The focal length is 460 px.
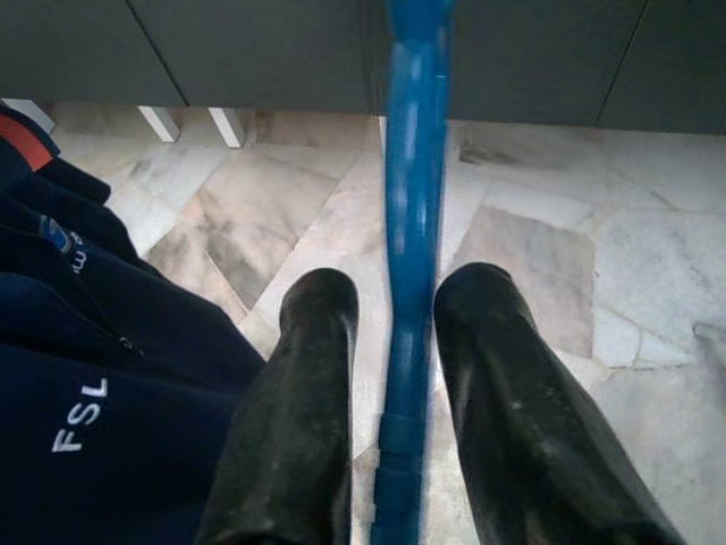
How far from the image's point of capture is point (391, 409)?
0.093 metres

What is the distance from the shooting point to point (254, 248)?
93.1 cm

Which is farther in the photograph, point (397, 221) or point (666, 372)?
point (666, 372)

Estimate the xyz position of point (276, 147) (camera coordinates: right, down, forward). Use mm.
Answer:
(-204, -298, 1048)

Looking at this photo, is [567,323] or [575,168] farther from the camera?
[575,168]

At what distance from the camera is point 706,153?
89.4cm

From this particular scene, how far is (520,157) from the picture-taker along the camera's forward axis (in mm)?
948

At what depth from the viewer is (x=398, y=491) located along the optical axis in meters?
0.089

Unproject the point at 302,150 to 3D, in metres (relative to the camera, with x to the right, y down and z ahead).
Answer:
(-0.141, -0.287, 1.036)

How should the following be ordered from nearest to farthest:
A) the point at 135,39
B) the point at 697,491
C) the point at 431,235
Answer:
the point at 431,235, the point at 697,491, the point at 135,39

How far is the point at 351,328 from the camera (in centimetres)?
9.7

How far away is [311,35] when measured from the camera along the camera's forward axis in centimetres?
65.2

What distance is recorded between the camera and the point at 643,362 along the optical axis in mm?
731

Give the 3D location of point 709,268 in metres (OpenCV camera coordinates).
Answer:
(0.611, -0.013, 0.790)

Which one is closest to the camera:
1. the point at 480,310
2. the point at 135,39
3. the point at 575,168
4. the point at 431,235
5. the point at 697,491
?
the point at 480,310

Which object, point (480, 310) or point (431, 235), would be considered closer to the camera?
point (480, 310)

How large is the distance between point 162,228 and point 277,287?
31.0 cm

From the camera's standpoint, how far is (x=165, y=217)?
3.254 feet

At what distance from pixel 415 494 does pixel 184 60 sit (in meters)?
0.855

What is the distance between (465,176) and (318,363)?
3.046ft

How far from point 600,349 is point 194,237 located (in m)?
0.810

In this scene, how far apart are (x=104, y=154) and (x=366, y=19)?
0.814 metres

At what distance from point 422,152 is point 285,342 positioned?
5.0 cm
